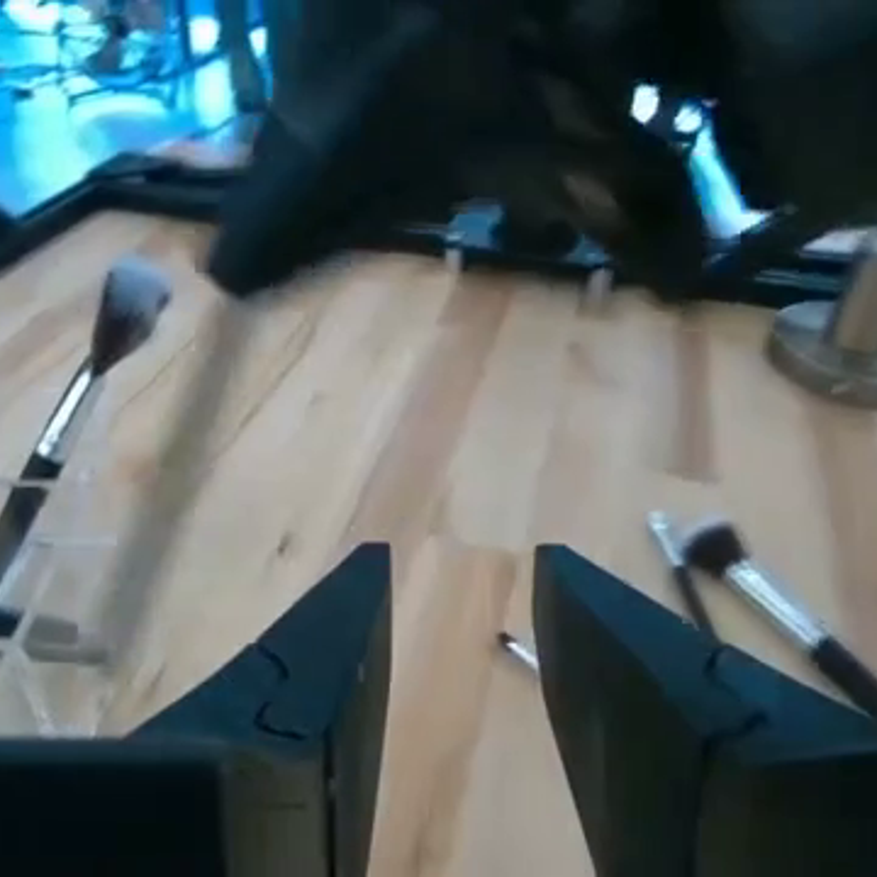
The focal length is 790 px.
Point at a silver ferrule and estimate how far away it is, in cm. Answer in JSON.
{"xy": [756, 585], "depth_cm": 33.3}
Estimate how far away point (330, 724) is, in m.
0.061
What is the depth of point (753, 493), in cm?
39.1
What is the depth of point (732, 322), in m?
0.528
